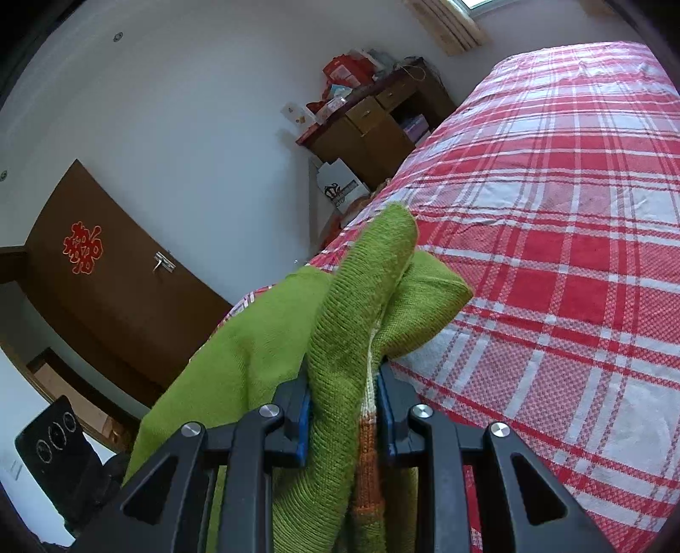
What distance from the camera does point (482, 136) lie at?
278 mm

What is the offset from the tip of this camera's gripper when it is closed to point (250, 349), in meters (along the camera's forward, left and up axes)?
(0.042, 0.065, -0.003)

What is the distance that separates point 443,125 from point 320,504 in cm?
61.0

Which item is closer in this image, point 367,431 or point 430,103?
point 367,431

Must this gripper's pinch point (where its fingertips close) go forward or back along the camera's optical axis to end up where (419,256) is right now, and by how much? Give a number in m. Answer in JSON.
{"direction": "forward", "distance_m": 0.024}

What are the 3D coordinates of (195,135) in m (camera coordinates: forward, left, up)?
(1.284, 0.960, 1.033)

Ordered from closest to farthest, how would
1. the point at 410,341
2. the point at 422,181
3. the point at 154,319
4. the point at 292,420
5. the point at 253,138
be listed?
the point at 292,420, the point at 410,341, the point at 422,181, the point at 154,319, the point at 253,138

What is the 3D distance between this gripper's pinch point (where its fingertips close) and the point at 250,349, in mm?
77

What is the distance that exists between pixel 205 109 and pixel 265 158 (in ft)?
1.987

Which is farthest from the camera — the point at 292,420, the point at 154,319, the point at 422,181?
the point at 154,319

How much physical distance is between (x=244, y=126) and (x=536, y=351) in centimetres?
191.8

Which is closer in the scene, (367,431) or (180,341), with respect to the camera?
(367,431)

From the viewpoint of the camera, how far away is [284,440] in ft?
0.228

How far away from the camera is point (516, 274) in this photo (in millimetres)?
142

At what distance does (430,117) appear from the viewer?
1570 millimetres

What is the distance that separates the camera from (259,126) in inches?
58.11

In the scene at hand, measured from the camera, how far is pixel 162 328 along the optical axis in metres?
1.332

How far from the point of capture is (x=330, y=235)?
70.02 inches

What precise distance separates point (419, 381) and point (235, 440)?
0.116 metres

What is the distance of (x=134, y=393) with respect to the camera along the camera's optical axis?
1293mm

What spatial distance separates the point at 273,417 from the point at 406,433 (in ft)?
0.139

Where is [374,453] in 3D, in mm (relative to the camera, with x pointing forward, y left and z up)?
(83, -12, -59)

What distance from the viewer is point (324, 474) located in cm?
7.5

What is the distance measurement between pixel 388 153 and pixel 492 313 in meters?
1.508

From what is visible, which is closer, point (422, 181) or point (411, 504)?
point (411, 504)

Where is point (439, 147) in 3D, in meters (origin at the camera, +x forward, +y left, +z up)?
(0.358, -0.159, 0.237)

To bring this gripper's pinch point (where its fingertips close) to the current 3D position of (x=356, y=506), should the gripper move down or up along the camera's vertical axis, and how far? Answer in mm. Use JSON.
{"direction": "down", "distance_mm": 45}
